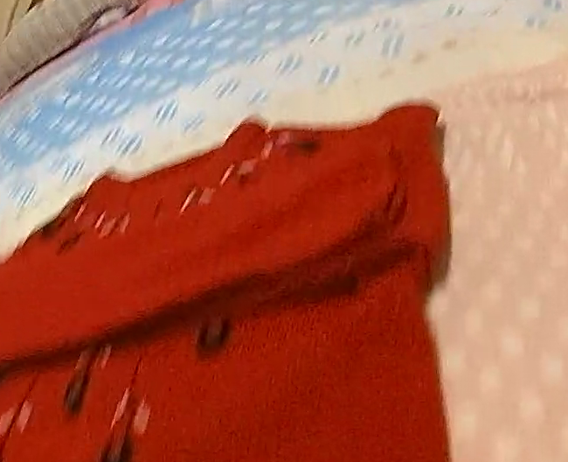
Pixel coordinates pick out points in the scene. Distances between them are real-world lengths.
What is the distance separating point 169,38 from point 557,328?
2.887 feet

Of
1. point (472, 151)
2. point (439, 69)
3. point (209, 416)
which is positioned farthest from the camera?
point (439, 69)

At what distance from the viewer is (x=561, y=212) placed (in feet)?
0.814

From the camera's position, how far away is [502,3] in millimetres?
507

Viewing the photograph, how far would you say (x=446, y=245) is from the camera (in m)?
0.258

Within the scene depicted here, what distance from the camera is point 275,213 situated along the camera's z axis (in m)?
0.311

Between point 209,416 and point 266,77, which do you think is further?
point 266,77

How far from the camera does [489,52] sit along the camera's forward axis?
417 mm

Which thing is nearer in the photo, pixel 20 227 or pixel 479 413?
pixel 479 413

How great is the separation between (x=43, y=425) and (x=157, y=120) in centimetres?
40.0

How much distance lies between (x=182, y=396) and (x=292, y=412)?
0.058 metres

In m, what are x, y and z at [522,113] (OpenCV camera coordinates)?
(0.161, -0.087, 0.334)

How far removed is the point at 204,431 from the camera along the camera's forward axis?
21.4cm

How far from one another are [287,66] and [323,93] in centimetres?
9.0

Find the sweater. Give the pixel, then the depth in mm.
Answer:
(227, 384), 229 mm

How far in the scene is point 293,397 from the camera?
0.690 ft

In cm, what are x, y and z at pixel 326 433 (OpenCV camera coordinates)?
(1.7, 7.5, 19.2)

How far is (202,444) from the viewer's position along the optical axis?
0.686 feet
